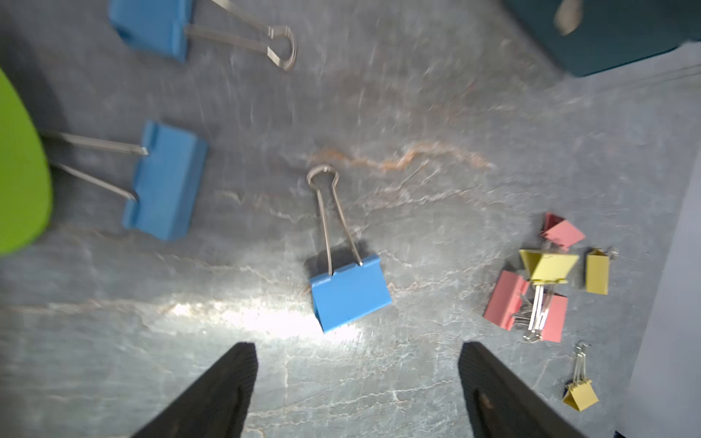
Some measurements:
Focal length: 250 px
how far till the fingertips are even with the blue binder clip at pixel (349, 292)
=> 63 mm.
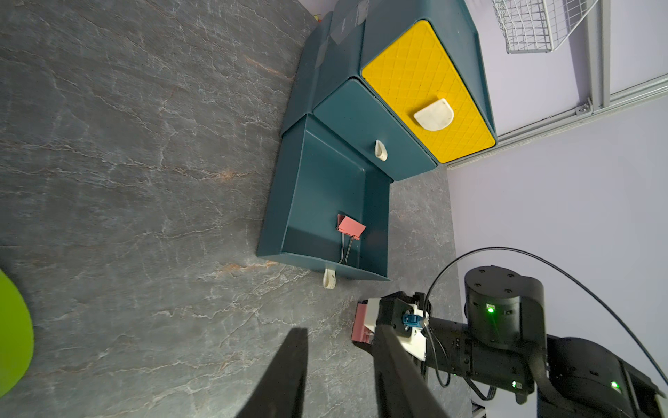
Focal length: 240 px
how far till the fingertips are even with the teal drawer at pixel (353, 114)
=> 230 mm.
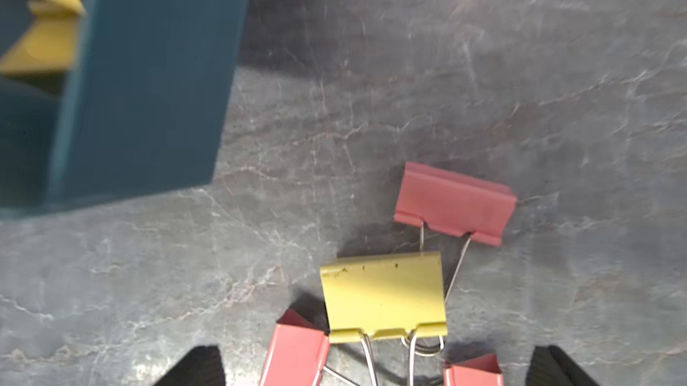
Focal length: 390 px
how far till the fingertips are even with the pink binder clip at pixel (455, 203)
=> 85 mm.
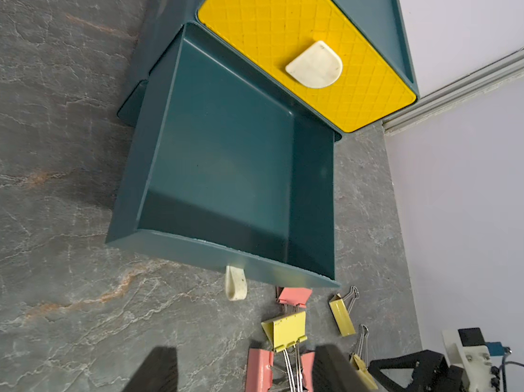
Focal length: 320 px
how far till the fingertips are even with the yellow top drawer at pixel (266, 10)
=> 175 mm.
